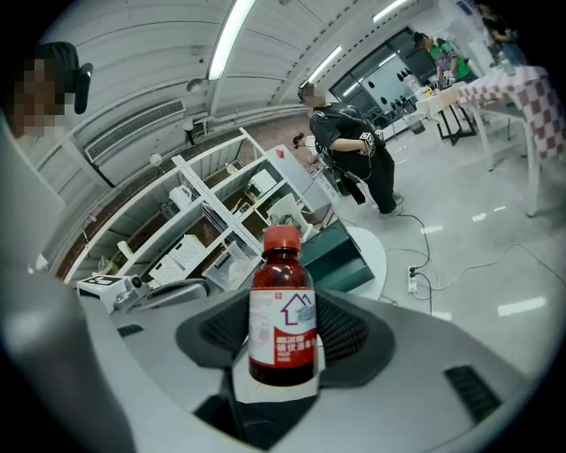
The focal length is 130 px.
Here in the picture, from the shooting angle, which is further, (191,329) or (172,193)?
(172,193)

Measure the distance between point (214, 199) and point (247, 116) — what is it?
2.054 meters

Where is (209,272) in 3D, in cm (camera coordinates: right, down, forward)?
(-62.2, 42.3, 101.6)

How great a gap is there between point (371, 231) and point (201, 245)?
1.841 meters

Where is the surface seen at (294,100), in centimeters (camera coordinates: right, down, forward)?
(35.4, -366.9, 317.4)

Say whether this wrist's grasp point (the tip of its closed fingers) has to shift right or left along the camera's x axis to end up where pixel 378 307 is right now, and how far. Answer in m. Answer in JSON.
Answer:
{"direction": "right", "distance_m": 0.063}

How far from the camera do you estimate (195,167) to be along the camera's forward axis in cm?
131.4

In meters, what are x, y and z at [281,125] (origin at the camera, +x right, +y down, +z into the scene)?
(-0.015, -2.518, 3.009)

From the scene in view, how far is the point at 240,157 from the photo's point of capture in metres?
2.199

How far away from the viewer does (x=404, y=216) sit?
1081mm

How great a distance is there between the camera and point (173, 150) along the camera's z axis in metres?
1.483

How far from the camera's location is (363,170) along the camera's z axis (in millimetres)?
1026

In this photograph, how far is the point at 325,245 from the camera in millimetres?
440

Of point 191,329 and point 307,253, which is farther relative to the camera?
point 307,253

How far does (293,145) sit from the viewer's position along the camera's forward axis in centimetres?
299.3

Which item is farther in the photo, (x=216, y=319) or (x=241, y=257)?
(x=241, y=257)

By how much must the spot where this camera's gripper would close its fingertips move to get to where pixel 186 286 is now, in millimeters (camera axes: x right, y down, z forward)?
(-120, 31, 37)

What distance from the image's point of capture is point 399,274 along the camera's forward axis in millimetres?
758

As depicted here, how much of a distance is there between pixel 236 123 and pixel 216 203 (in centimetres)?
179.9

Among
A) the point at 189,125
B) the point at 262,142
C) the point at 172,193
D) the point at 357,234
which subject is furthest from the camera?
the point at 262,142

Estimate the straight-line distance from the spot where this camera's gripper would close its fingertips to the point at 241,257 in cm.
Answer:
121.3

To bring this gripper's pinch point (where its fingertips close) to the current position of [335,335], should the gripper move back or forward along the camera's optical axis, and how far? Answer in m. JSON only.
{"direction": "back", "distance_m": 0.030}

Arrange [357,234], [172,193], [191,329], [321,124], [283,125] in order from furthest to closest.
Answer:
[283,125] > [172,193] > [321,124] > [357,234] > [191,329]

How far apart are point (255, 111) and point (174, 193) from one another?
2.194 meters

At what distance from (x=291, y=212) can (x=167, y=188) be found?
4.454 ft

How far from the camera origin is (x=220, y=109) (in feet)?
6.207

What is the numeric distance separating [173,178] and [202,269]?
1.088 m
